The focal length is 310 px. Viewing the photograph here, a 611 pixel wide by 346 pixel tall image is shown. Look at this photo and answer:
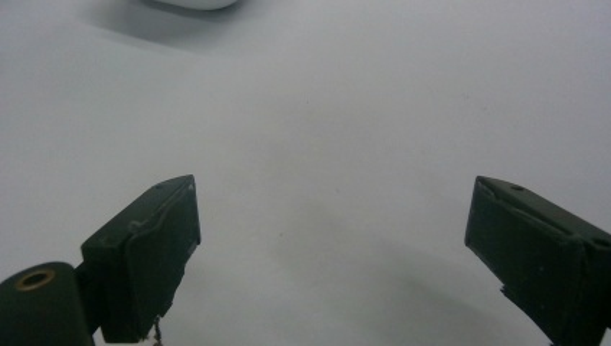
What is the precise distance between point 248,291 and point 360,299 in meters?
0.043

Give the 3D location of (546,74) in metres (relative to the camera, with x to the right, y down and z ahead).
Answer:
(0.134, -0.055, 0.173)

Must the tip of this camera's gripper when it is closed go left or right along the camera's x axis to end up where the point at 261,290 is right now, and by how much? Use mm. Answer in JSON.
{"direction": "left", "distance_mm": 26}

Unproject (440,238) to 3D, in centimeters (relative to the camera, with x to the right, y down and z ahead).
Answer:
(5.5, 2.7, 12.8)

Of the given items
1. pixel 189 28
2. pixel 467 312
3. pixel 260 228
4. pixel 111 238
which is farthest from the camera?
pixel 189 28

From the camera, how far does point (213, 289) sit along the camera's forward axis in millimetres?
124

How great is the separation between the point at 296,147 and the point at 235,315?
0.080 meters

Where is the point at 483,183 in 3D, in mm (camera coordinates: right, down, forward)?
(49, 3, 85)

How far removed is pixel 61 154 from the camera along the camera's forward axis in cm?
16.6

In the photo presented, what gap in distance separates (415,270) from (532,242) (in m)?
0.059

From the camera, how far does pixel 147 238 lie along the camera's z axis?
67 millimetres

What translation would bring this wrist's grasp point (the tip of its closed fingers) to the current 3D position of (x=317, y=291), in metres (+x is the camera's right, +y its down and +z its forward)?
(-0.004, 0.039, 0.008)

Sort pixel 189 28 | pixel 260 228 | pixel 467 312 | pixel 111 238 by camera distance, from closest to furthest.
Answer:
pixel 111 238 < pixel 467 312 < pixel 260 228 < pixel 189 28

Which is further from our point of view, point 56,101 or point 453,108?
point 56,101

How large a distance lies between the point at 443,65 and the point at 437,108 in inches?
1.39

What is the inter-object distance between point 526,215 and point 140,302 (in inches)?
3.38

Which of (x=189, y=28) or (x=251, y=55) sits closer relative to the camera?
(x=251, y=55)

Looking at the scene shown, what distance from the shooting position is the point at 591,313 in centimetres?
5.9

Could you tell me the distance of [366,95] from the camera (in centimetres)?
17.3

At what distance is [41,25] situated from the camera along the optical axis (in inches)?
9.40

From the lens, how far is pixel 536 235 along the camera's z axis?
67mm

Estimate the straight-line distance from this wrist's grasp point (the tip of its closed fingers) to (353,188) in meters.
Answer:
0.033

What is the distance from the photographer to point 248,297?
121 millimetres

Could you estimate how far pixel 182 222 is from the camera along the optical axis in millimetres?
84

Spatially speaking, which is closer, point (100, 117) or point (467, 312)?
point (467, 312)

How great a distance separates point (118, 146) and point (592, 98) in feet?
0.818

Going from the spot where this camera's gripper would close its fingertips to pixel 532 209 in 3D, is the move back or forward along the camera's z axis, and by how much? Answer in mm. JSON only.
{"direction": "back", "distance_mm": 43}
